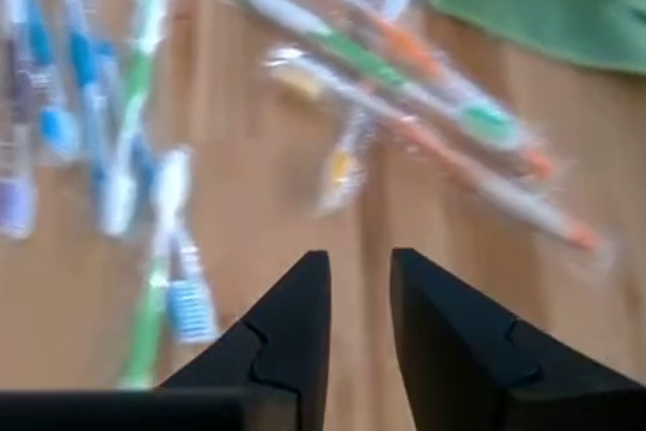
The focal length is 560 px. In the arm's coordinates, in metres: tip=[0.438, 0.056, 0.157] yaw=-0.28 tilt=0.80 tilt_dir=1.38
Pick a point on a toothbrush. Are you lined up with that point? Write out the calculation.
Toothbrush: at (150, 18)
Spot straight below the gripper: (371, 361)
Gap right in the picture ≈ -0.120 m
Gap up in the picture ≈ 0.189 m
Picture right, in the arm's axes = (cos(yaw), sin(yaw)) = (cos(-0.28), sin(-0.28)) = (0.961, -0.276)
Picture up, in the arm's axes = (-sin(yaw), cos(yaw)) = (0.276, 0.961)
Move = gap right × picture right + gap up × picture up = -0.120 × (0.961, -0.276) + 0.189 × (0.276, 0.961) = (-0.063, 0.215) m
Goal = tip + move = (0.438, 0.056) + (-0.063, 0.215) = (0.375, 0.271) m
Distance to move = √((-0.063)² + 0.215²) = 0.224 m
Lined up (within 0.02 m)? 0.224 ≥ 0.02, so no
